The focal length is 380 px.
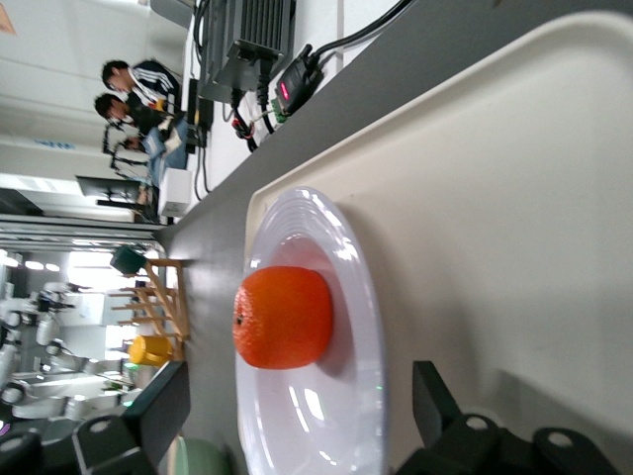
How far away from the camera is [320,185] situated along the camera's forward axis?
0.947 ft

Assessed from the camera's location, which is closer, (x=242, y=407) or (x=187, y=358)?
(x=242, y=407)

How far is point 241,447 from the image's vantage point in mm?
432

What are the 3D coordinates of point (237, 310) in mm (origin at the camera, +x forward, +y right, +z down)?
(247, -53, 46)

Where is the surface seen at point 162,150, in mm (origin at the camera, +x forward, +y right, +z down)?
(1127, -463, -260)

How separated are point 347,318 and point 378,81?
0.480 feet

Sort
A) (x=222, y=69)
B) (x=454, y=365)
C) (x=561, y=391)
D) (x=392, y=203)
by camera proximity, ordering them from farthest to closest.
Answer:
(x=222, y=69), (x=392, y=203), (x=454, y=365), (x=561, y=391)

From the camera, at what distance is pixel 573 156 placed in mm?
126

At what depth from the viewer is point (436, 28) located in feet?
0.62

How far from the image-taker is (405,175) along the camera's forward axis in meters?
0.20

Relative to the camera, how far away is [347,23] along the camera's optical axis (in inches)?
12.01

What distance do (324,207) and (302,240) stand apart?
0.06 meters

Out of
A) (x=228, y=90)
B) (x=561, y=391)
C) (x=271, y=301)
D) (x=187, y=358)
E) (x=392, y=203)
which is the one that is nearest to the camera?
(x=561, y=391)

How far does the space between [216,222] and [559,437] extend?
591mm

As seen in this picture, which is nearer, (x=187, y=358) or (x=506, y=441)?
(x=506, y=441)

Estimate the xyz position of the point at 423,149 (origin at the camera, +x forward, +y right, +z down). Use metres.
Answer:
(0.190, 0.052, -0.044)

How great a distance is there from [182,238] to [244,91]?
58.7cm

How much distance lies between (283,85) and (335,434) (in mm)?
303

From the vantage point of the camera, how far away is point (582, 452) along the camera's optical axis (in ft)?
0.30

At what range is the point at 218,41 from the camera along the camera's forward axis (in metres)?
0.47

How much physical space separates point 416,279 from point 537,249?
6.4 centimetres

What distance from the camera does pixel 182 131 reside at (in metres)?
1.08

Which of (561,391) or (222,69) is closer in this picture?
(561,391)
